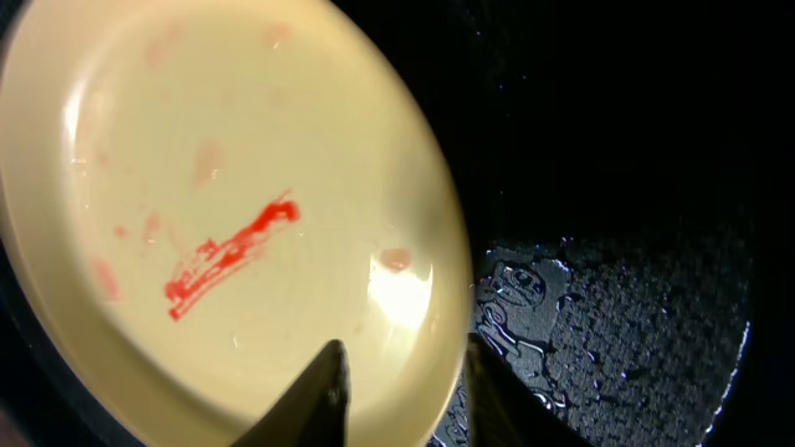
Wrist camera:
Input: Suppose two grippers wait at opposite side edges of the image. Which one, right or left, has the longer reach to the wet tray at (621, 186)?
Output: Left.
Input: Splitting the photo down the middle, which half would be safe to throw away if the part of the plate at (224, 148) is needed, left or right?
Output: Right.
